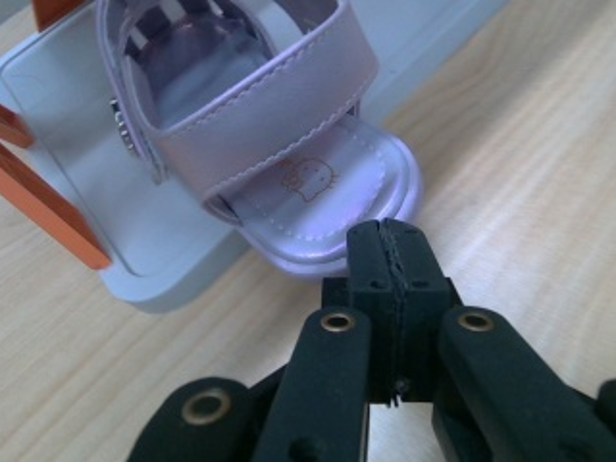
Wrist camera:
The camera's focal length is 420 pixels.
**Report the depth difference of the surface at (16,359) with respect to the sandal near (305,178).**
6.7 cm, approximately.

**what depth is the surface at (493,139) at**
Looks like 14.4 cm.

**the surface at (93,185) further than 40 cm from cam
(yes/no)**
no

**For the surface at (83,41) and the surface at (76,293), whose distance to the camera is larger?**
It would be the surface at (83,41).

**Is the surface at (79,437) more than 30 cm from where the picture was taken? (yes/no)**
no

**what depth is the surface at (385,260) at**
8.0 cm or so.

**Please determine how far apart the sandal near (305,178) and the surface at (93,185) are.**
The distance is about 13.1 cm.

